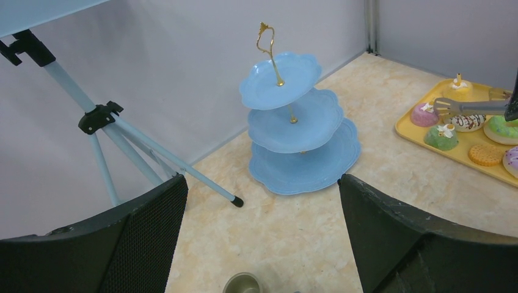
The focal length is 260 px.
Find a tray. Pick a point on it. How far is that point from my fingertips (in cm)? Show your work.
Where the fingertips would meet: pixel (263, 181), depth ~ 14.9 cm
Tray: pixel (297, 173), depth ~ 58.9 cm
Forward = object depth - fingertip depth = 58.9 - 14.9 = 44.0 cm
Right of the fingertips ~ 7.7 cm
Down from the fingertips ~ 4.1 cm
Distance = sqrt(forward**2 + right**2 + down**2) = sqrt(44.0**2 + 7.7**2 + 4.1**2) = 44.9 cm
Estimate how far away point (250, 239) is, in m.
0.52
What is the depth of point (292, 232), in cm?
50.4
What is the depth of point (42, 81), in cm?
50.2
